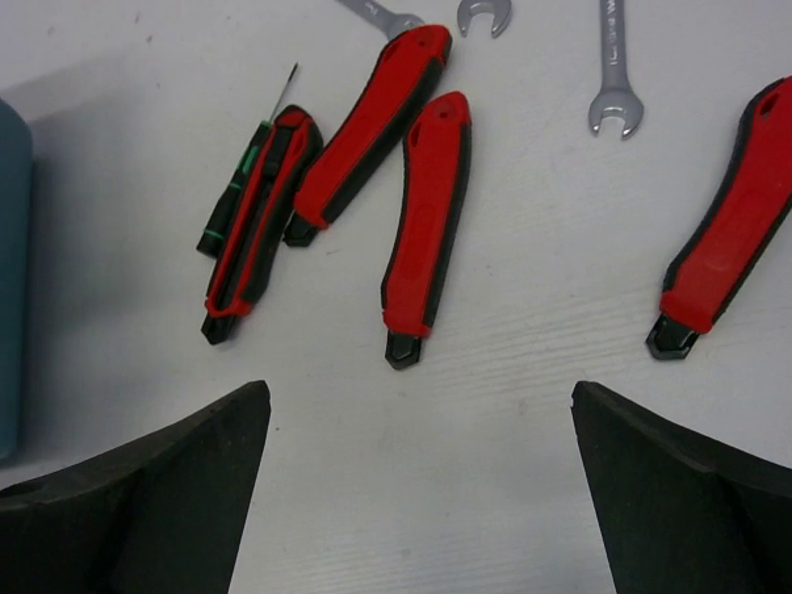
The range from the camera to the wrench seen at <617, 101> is 0.29 metres.
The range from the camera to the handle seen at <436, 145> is 0.29 metres.
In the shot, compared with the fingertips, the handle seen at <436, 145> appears higher.
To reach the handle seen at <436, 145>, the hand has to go right.
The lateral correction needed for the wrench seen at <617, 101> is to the right.
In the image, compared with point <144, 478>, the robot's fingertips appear higher.
